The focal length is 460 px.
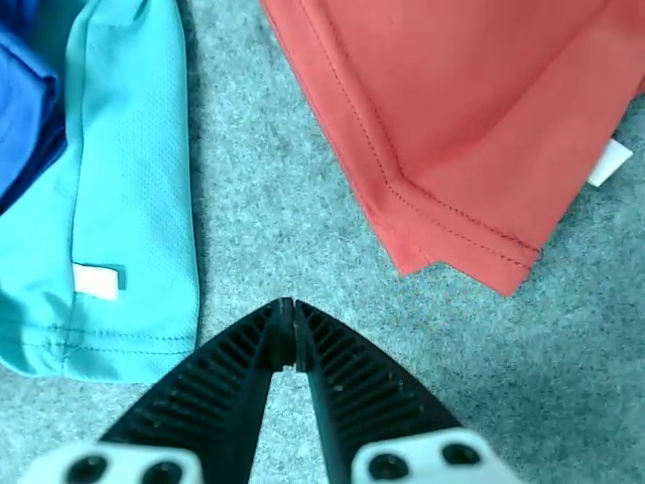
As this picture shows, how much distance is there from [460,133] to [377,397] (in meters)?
0.11

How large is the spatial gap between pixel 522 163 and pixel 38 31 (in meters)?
0.17

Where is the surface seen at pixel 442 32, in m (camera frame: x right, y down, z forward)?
(0.046, -0.070, 0.160)

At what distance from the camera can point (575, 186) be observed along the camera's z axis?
14.6 centimetres

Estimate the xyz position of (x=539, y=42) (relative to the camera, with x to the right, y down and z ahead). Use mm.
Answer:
(78, -66, 158)

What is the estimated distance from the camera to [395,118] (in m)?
0.17

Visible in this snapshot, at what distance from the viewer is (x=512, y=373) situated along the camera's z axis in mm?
194

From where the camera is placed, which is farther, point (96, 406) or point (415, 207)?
point (96, 406)

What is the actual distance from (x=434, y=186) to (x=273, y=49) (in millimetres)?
77

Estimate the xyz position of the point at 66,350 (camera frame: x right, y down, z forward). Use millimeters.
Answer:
(-90, 42, 169)

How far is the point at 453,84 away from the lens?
0.16 metres

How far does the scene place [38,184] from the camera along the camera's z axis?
15.7cm

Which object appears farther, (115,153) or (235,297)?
(235,297)

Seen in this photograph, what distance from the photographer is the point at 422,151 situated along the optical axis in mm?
167

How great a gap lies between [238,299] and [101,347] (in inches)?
2.16

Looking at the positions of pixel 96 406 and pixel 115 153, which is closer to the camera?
pixel 115 153

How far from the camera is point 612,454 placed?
7.84 inches

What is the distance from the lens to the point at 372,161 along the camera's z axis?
0.17 m

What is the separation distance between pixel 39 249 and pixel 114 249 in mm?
25

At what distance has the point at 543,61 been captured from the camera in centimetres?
15.8

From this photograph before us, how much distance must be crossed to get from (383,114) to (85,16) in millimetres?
106
